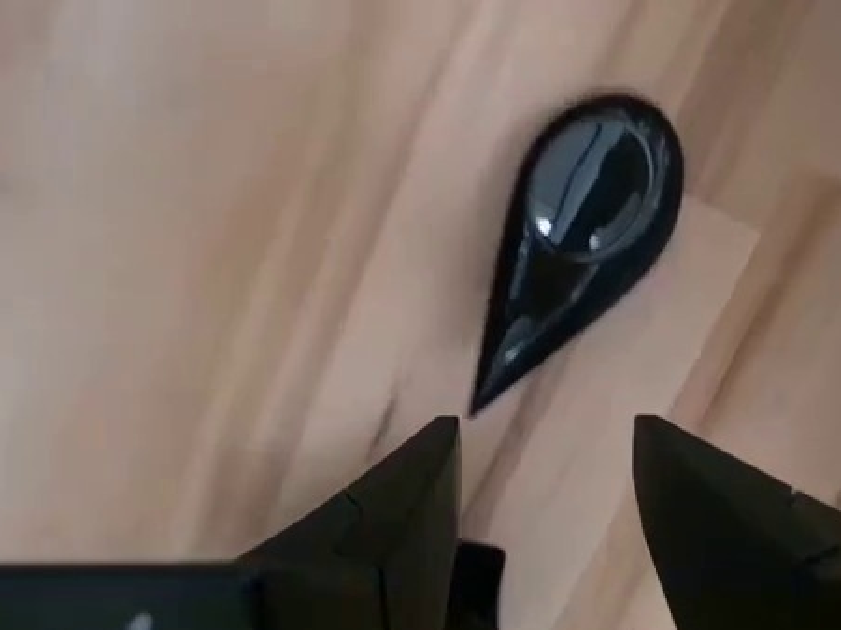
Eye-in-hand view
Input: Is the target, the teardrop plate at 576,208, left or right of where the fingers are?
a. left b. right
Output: b
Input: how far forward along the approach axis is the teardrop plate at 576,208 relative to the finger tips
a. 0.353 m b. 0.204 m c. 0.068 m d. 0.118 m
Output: c
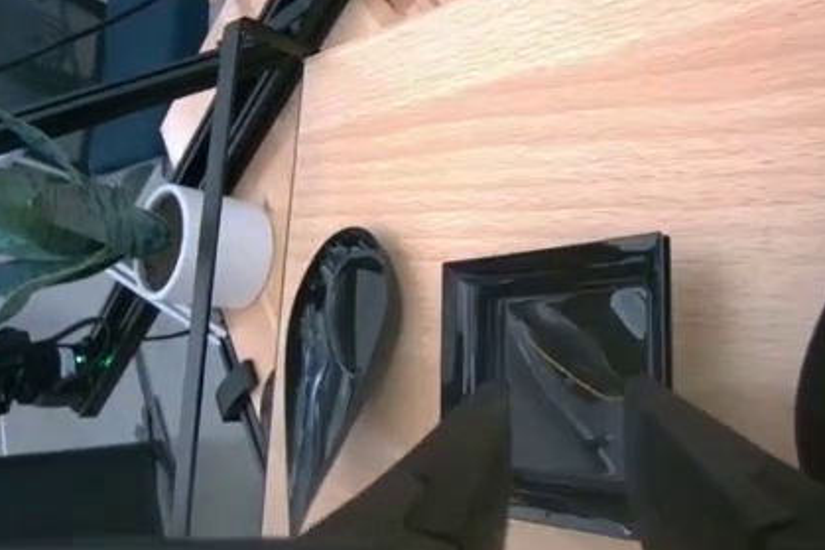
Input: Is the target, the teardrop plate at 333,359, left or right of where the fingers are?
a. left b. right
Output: a
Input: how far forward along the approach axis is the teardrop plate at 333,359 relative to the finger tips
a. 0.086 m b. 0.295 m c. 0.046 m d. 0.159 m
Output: a
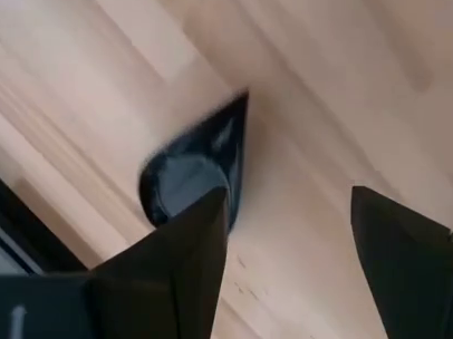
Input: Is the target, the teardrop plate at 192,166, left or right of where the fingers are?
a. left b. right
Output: a
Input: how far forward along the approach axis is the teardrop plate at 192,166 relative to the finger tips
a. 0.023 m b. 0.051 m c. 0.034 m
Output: b
